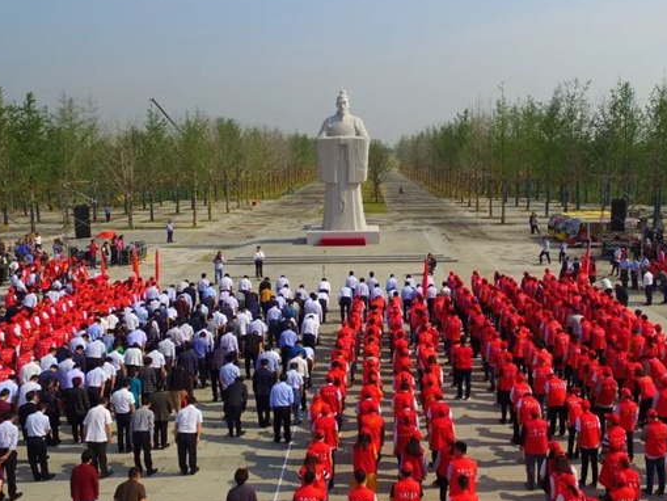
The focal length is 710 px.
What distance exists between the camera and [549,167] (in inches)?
2229

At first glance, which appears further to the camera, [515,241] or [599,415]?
[515,241]

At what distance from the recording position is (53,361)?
13493 millimetres

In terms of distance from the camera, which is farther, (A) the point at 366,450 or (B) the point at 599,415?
(B) the point at 599,415

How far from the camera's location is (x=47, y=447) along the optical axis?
12.6 m

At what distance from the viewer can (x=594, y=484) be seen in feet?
33.7

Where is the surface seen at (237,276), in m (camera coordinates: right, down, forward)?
(-4.02, 1.08, 30.44)

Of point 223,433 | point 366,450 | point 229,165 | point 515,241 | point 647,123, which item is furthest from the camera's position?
point 229,165

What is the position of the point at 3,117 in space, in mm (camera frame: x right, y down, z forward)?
(-20585, -8350, 45819)

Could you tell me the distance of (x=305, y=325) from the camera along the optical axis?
16128mm

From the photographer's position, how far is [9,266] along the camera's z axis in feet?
96.3

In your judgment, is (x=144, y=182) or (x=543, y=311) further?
(x=144, y=182)

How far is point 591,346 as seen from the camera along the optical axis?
1501 cm

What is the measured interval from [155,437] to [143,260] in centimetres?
2319

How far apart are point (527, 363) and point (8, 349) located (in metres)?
10.1

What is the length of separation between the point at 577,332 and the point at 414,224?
34379 mm

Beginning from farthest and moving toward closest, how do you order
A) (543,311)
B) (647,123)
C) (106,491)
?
(647,123)
(543,311)
(106,491)

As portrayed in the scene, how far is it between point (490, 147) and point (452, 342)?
46307 mm

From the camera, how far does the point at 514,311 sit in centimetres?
1662

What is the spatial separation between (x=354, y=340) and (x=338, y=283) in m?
12.2

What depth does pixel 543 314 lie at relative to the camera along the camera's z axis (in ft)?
52.4

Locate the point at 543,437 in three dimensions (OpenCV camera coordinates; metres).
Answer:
(2.93, 2.61, 9.75)

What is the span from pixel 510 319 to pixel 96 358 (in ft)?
28.8
